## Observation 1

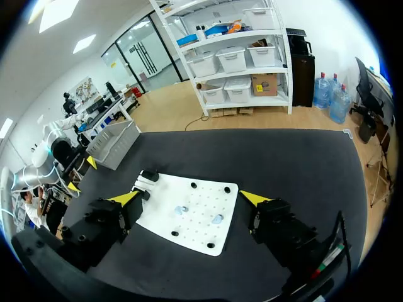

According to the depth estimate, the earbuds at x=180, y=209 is twenty-five centimetres from the camera.
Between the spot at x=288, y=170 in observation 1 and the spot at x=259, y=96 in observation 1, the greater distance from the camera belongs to the spot at x=259, y=96 in observation 1.
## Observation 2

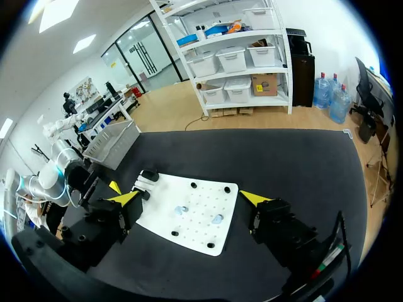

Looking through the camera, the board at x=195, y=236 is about twenty-two centimetres away.
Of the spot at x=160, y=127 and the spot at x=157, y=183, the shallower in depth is the spot at x=157, y=183.
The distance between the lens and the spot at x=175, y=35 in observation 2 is one hundred twenty-nine centimetres.
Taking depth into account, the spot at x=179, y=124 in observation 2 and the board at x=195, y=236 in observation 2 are one hundred eighty-eight centimetres apart.
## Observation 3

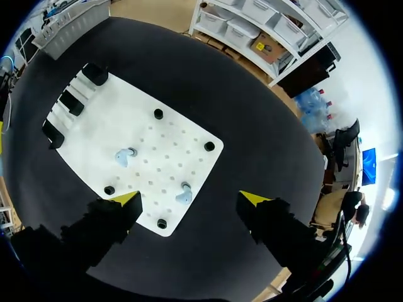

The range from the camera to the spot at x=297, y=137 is twenty-four centimetres.
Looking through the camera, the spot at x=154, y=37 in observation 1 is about two hundred fifty-five centimetres away.
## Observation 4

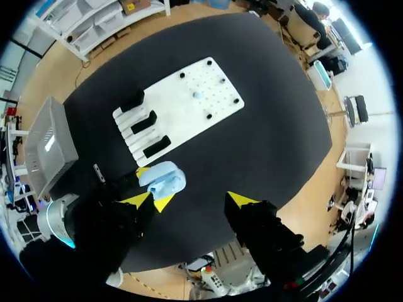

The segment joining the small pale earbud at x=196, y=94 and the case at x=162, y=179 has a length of twenty-one centimetres.
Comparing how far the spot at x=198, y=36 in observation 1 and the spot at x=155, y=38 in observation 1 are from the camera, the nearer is the spot at x=198, y=36 in observation 1.
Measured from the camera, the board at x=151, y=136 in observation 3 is seventeen centimetres away.
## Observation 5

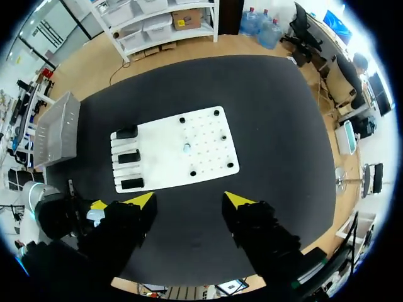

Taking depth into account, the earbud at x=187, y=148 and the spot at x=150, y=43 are one hundred fifty-seven centimetres apart.
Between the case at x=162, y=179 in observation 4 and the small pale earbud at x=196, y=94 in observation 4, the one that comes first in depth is the case.
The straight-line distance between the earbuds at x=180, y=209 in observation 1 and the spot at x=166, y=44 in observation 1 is three hundred seventy-five centimetres.
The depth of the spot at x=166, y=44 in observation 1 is two hundred sixty-five centimetres.
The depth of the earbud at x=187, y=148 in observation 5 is twenty-eight centimetres.
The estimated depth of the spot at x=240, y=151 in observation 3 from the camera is twenty centimetres.
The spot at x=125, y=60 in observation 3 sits eighteen centimetres from the camera.
